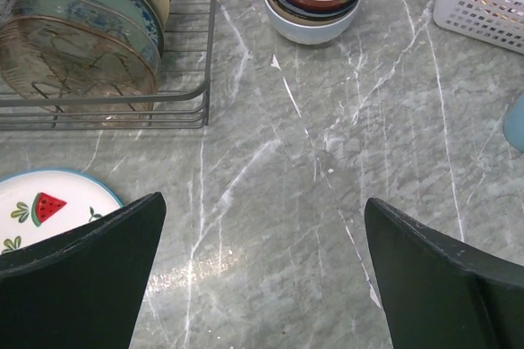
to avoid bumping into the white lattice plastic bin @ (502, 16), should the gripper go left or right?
left
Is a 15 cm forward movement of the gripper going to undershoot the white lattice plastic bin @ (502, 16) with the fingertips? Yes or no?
yes
